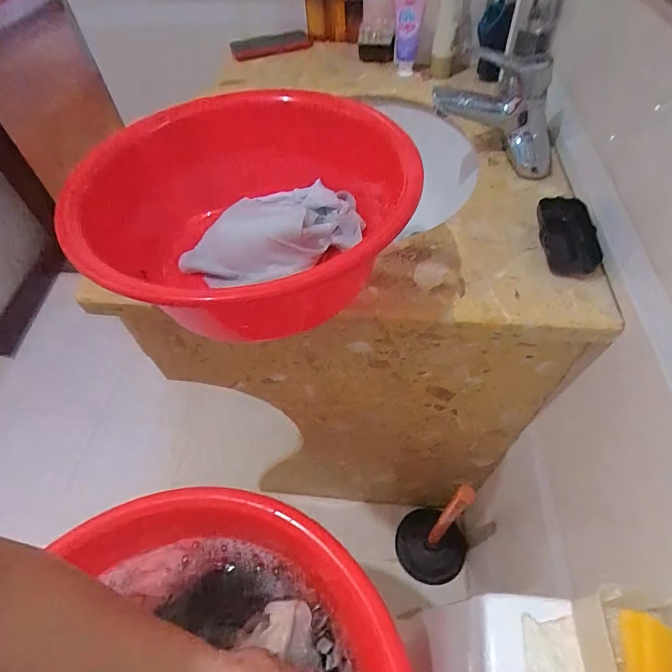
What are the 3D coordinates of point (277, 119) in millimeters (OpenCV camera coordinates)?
(-77, -284, 545)

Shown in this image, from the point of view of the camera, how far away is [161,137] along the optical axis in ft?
1.637

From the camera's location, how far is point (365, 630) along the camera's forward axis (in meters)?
0.497

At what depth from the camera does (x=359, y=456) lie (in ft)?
2.680

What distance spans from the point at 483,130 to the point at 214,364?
20.34 inches

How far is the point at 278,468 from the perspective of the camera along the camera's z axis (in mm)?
936

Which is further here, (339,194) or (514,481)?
(514,481)

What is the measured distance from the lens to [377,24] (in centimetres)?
83.8

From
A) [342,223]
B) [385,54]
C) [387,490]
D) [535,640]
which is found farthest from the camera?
[387,490]

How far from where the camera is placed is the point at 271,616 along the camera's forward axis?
0.511m

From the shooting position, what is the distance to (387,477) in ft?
2.979

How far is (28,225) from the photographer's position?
150.6cm

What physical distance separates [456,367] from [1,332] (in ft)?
5.079

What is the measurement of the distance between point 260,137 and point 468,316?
386mm

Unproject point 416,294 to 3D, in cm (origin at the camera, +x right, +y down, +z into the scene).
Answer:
(8.5, -4.3, 43.8)

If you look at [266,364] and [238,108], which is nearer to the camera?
[238,108]

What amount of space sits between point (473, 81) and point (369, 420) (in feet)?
2.226

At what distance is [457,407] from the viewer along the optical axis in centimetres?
61.6

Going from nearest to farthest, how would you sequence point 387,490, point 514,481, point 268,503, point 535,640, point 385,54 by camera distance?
point 535,640 → point 268,503 → point 514,481 → point 385,54 → point 387,490

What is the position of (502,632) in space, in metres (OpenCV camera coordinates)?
(0.131, 0.232, 0.326)

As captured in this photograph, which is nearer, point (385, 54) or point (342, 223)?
point (342, 223)

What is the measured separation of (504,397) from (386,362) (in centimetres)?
18.5

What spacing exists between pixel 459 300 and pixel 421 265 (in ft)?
0.214
